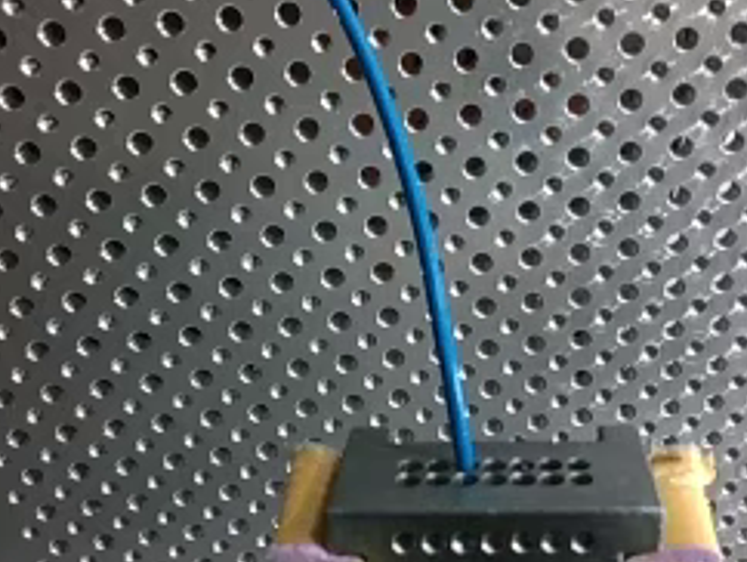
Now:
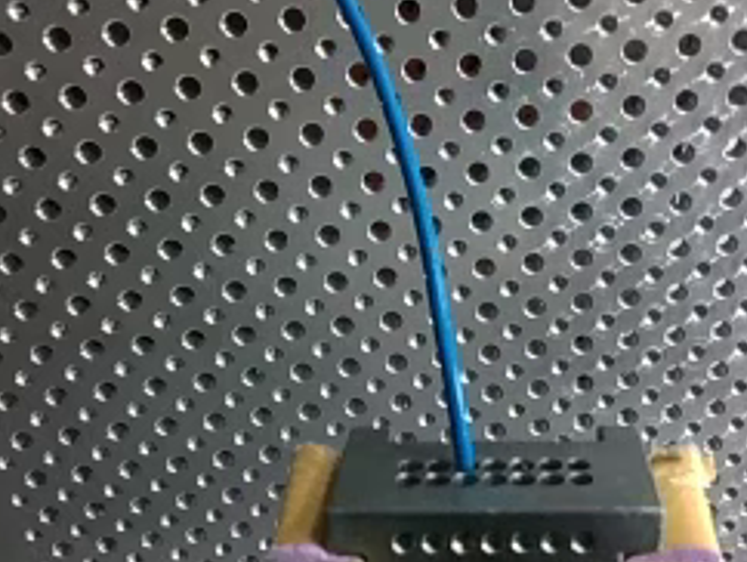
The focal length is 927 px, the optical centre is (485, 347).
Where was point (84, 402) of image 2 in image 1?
[81, 399]
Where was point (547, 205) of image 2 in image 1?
[544, 199]
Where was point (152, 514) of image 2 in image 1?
[149, 511]
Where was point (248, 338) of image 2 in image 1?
[245, 334]
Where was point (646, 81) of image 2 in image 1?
[643, 75]
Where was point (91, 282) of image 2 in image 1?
[87, 279]
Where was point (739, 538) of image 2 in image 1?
[738, 533]
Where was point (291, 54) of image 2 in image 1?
[287, 48]
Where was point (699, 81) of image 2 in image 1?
[696, 75]
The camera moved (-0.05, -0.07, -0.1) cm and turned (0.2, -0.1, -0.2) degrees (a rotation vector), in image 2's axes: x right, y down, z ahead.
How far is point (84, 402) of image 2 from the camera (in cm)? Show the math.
In image 1: (81, 399)
Lens distortion: small
Without the rotation = (81, 399) rotated by (-0.2, 0.1, 0.2) degrees = (83, 401)
Parallax in x = 83 - 84 = -1 px, too small to triangulate
Estimated depth ≈ 38.8 cm
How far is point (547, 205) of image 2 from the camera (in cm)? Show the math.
In image 1: (544, 199)
Lens distortion: small
Without the rotation = (544, 199) rotated by (-0.2, 0.1, 0.2) degrees = (546, 203)
Parallax in y = 203 - 205 = -2 px, too small to triangulate
Estimated depth ≈ 36.9 cm
